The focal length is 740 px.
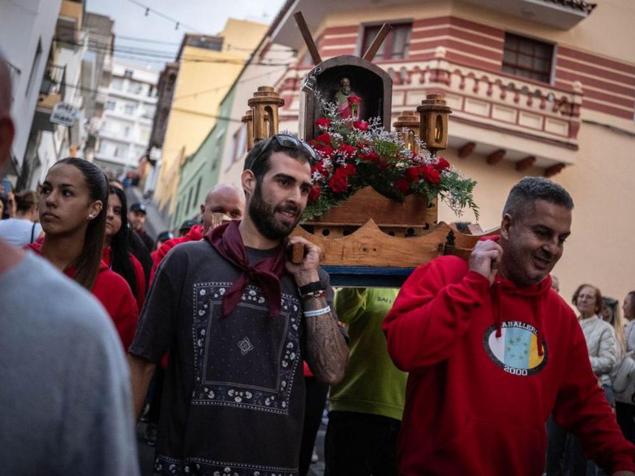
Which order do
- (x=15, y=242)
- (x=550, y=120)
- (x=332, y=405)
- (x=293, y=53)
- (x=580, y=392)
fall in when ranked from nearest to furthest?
(x=580, y=392) < (x=332, y=405) < (x=15, y=242) < (x=550, y=120) < (x=293, y=53)

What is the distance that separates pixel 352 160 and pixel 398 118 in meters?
0.75

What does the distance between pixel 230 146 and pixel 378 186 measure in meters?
21.9

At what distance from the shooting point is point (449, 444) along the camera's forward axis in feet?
9.79

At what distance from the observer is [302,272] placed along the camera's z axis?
3101 millimetres

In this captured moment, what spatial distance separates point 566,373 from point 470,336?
62 cm

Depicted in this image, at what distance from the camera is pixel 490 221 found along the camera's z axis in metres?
16.1

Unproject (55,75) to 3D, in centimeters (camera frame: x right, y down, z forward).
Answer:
(-919, -571, 2607)

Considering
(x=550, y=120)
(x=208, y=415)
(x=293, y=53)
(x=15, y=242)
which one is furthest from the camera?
(x=293, y=53)

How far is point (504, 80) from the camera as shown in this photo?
1581cm

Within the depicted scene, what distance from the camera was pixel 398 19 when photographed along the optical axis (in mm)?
16836

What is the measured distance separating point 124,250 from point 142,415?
4.77m

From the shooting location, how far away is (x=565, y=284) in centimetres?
1632

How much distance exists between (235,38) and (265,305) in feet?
107

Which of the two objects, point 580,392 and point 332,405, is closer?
point 580,392

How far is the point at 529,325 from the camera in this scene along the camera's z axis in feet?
10.7

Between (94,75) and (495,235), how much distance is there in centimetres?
4108

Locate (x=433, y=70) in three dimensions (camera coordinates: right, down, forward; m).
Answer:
(2.40, -3.47, 15.36)

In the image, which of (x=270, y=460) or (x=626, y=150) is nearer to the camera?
(x=270, y=460)

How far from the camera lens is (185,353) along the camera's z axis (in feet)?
9.67

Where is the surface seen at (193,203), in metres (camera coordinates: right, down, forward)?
(-5.15, -1.44, 30.92)

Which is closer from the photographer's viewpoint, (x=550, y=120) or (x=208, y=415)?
(x=208, y=415)

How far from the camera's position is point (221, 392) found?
9.26ft
